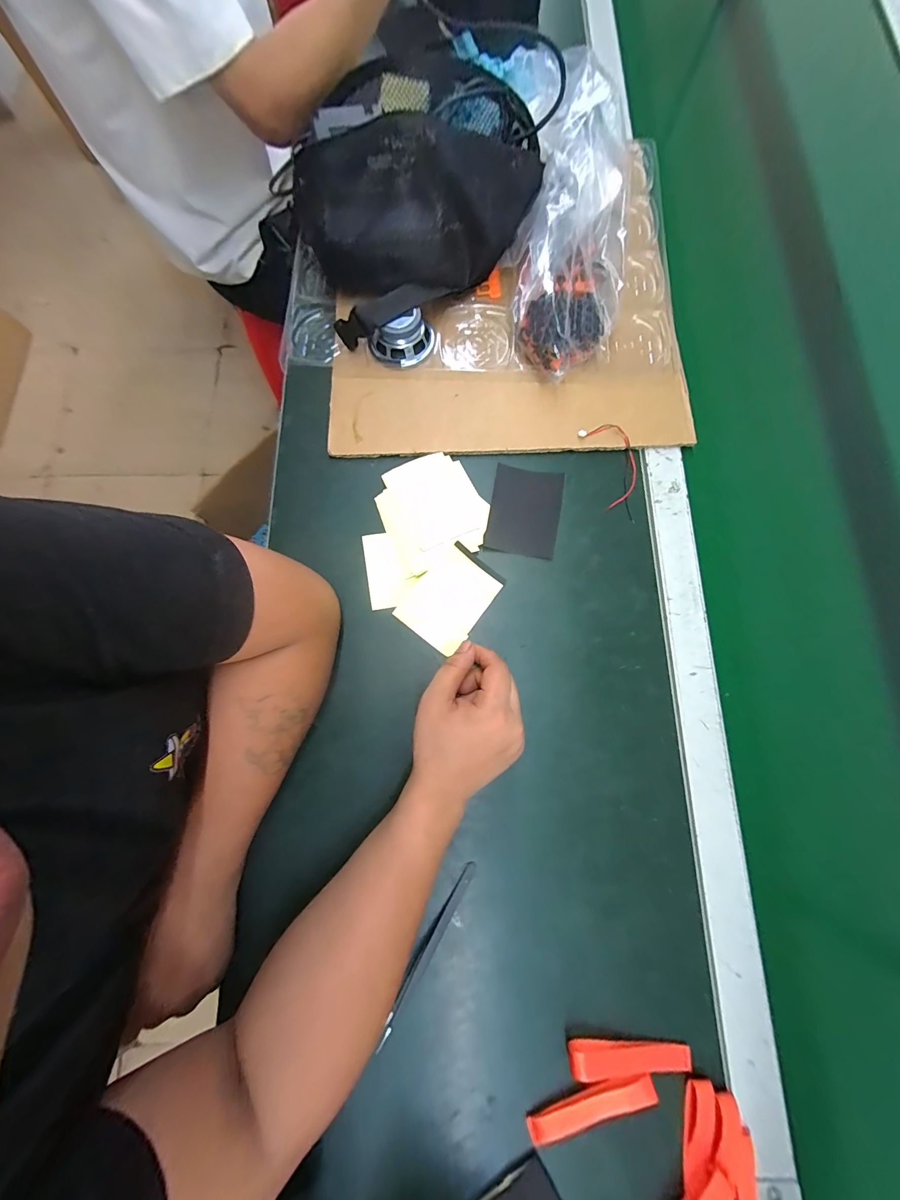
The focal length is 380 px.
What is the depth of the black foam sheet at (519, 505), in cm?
39.7
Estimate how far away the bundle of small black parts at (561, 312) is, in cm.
41.2
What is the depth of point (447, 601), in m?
0.369
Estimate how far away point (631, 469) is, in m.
0.394
